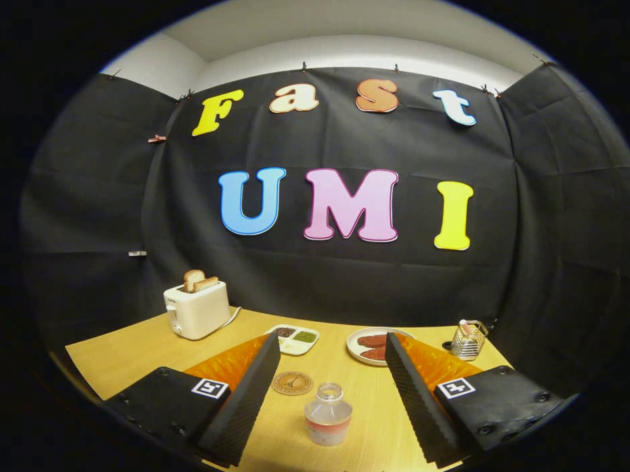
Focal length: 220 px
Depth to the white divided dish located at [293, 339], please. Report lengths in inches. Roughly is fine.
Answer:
21
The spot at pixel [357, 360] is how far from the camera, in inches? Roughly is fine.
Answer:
17
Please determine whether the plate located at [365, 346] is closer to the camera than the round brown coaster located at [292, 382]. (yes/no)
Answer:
no
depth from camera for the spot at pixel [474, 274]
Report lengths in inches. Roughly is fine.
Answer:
26
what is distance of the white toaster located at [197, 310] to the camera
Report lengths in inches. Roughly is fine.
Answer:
21
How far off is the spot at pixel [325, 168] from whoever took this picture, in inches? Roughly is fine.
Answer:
31
